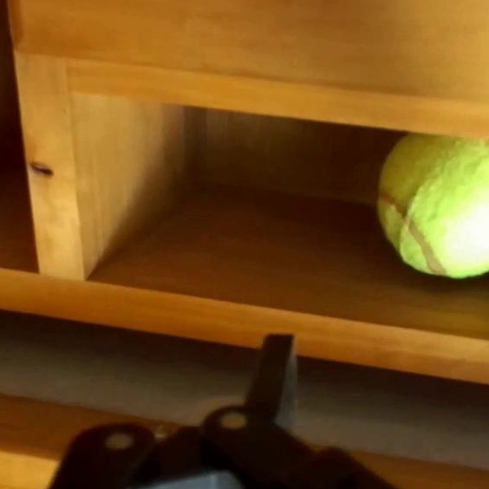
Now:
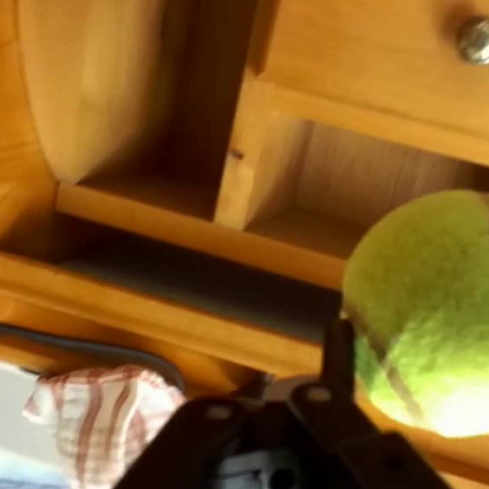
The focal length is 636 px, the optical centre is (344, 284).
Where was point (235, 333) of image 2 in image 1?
hidden
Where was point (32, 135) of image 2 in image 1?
out of view
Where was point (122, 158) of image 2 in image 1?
out of view
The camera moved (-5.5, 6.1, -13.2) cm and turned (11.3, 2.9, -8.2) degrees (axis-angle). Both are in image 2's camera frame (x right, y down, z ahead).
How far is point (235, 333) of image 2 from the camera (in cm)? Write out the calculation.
Match in image 1: hidden, so can't triangulate
Depth ≈ 31.5 cm
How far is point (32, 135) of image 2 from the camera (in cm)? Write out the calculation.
Match in image 1: out of view, so can't triangulate
Depth ≈ 33.3 cm
